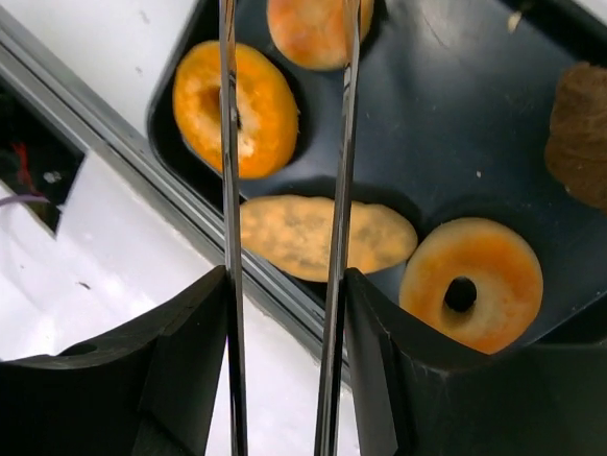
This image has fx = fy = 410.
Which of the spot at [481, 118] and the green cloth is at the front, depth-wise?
No green cloth visible

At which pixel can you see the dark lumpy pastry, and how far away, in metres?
[590, 142], 0.18 meters

